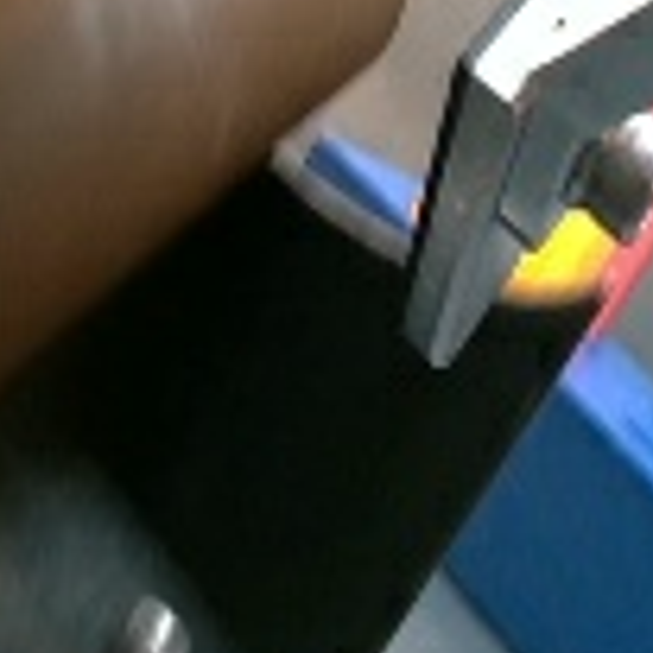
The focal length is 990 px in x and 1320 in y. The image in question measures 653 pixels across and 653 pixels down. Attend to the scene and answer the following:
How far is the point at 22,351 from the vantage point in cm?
10.3

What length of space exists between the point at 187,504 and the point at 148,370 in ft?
0.057

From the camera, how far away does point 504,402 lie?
0.145 m

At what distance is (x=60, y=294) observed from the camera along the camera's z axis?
10.4 centimetres

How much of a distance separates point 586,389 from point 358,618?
5.90 inches

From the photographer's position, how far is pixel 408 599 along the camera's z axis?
15.2 centimetres

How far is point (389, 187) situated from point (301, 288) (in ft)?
0.532

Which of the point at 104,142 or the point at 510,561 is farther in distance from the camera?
the point at 510,561

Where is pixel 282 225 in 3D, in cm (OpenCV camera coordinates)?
(-0.7, -1.2, 15.4)

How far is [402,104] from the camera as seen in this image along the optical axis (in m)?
0.587

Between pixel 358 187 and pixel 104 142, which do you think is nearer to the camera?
pixel 104 142

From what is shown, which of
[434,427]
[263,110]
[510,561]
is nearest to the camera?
[263,110]

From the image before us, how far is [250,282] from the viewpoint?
0.156 metres

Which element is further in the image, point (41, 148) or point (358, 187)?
point (358, 187)

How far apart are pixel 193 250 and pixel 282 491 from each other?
32mm

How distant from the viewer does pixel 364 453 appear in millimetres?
152

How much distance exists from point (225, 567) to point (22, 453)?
3.5 centimetres

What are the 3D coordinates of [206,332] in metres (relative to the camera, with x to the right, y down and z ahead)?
(-0.020, 0.001, 0.159)

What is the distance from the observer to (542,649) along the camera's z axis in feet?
0.875

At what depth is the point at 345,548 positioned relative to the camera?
0.153 meters

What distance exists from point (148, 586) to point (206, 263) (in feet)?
0.128

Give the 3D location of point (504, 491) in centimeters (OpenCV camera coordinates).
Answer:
(4.5, 3.2, 27.1)

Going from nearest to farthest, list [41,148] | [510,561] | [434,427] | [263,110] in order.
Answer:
[41,148], [263,110], [434,427], [510,561]
